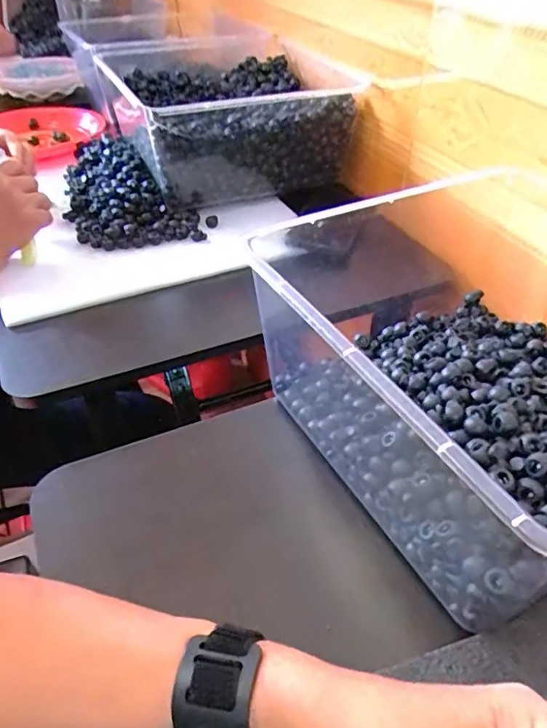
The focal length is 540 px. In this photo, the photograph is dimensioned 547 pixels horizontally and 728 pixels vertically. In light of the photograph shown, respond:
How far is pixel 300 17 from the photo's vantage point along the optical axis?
3.043 ft

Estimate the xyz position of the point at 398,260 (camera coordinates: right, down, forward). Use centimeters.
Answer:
(12.0, -9.9, 52.2)

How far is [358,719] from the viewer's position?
0.22 metres

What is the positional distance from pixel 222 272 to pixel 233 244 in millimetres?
42

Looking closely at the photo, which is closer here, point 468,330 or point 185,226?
point 468,330

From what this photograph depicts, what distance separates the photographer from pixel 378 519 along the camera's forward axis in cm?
37.8

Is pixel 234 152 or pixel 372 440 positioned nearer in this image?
pixel 372 440

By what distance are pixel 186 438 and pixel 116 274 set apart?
0.877ft

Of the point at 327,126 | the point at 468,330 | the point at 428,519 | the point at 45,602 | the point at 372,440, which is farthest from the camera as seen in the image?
the point at 327,126

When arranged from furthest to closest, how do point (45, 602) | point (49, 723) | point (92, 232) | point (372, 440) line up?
point (92, 232), point (372, 440), point (45, 602), point (49, 723)

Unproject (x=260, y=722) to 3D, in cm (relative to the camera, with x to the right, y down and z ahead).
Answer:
(-0.6, 15.4, 23.3)

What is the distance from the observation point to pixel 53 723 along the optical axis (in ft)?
0.82

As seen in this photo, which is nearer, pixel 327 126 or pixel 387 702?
pixel 387 702

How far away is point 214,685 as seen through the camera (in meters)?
0.24

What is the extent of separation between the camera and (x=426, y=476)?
0.34 metres

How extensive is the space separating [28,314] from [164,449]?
24.5 centimetres

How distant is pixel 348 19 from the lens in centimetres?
98.6

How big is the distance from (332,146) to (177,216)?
0.24 m

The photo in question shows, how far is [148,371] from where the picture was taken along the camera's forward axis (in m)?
0.52

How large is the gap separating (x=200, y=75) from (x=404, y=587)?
2.733ft

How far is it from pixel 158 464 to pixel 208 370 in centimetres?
52.9

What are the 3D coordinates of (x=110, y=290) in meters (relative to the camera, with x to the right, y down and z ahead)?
(-0.180, -0.081, 0.602)

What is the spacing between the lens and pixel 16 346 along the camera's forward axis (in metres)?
0.53
